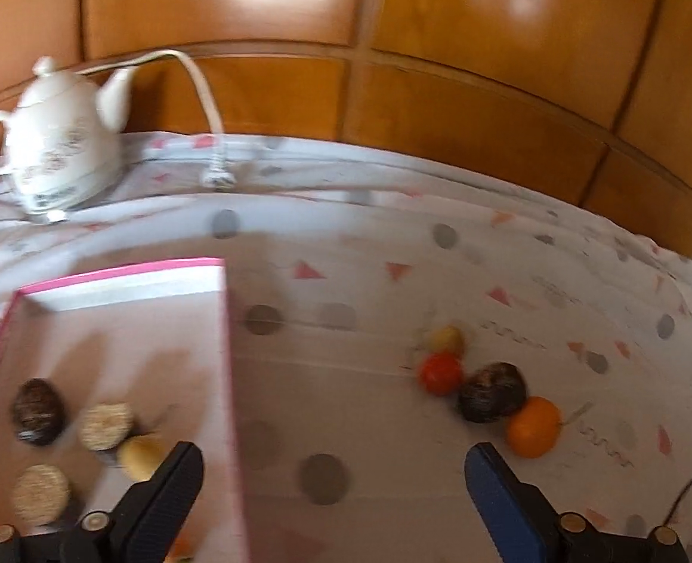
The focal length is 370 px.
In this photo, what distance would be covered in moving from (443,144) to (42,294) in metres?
0.48

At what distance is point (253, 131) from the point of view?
0.45 metres

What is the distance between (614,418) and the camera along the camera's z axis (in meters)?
0.24

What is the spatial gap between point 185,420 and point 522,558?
0.19 metres

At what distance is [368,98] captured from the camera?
422 millimetres

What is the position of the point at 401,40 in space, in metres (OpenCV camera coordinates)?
(0.067, -0.291, 0.367)

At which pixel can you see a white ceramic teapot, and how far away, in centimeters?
(54, 150), 28.1 centimeters

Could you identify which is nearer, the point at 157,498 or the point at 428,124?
the point at 157,498

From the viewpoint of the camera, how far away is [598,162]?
0.44 metres

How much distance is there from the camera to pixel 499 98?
0.41 metres

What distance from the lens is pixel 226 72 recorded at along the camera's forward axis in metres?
0.39

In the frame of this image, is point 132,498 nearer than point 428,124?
Yes

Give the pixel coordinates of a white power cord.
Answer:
[203, 100]

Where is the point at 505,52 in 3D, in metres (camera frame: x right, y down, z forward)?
(0.196, -0.295, 0.362)

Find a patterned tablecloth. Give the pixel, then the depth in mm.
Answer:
(456, 297), 315 mm

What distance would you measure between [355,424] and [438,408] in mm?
58

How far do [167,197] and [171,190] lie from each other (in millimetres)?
68

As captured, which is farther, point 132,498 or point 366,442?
point 366,442

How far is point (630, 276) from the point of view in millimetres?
393

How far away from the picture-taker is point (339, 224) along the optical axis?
34.8 centimetres
